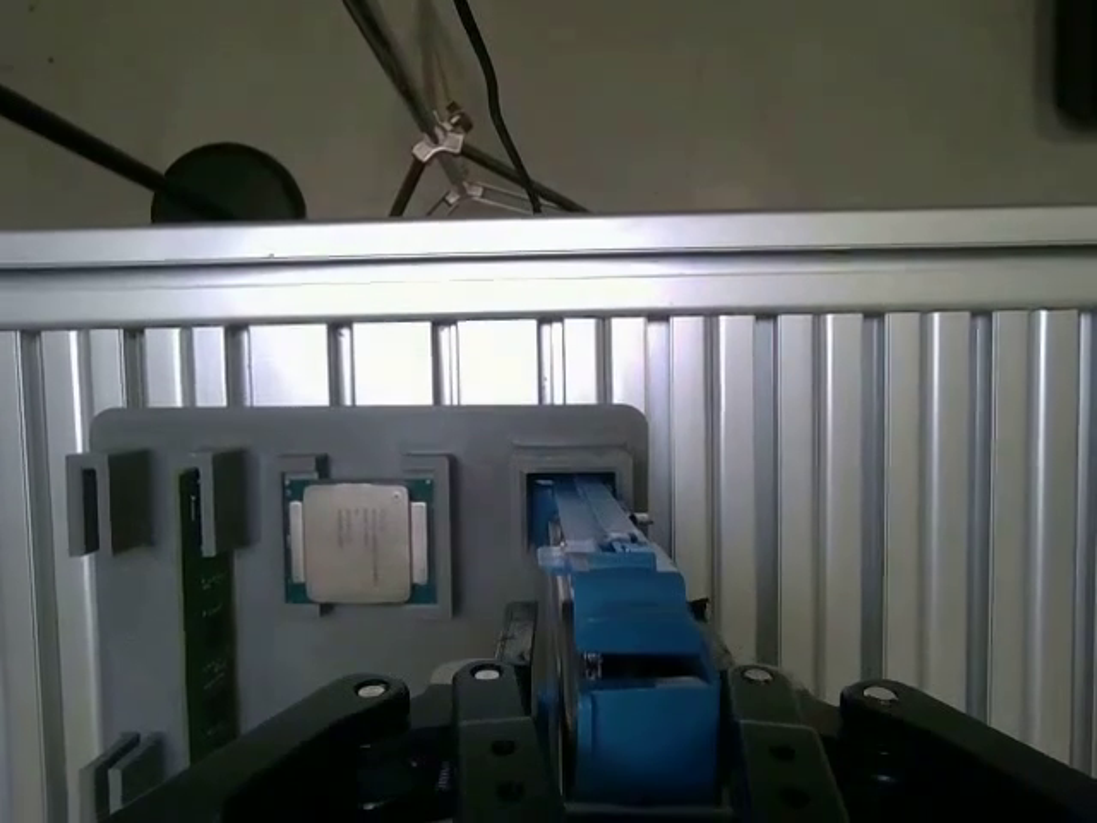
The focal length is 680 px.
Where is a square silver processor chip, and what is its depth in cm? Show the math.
Position in the image: (355, 540)
Opposite edges: (357, 484), (357, 602)
Size in the image = 602 − 484 = 118 px
True size ≈ 4.2 cm
Depth = focal length × true size ÷ size in the image = 680 × 4.2 ÷ 118 = 24.2 cm
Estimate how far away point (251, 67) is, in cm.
105.1
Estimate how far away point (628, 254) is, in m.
0.26
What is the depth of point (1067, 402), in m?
0.26
